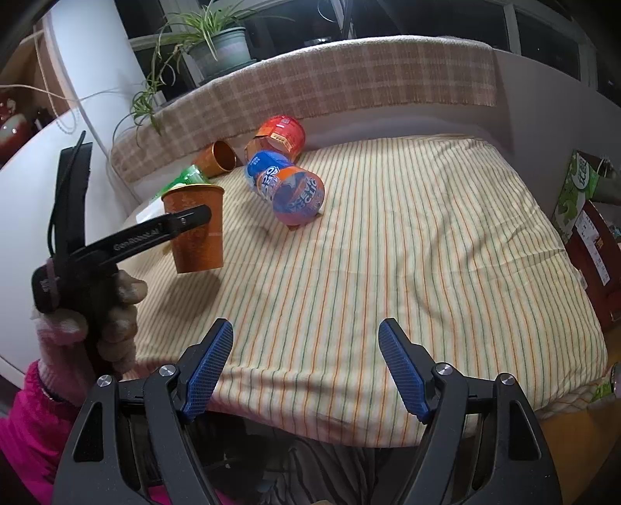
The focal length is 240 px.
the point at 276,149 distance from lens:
322 millimeters
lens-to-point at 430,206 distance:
234 millimeters
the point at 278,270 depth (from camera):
240 millimeters
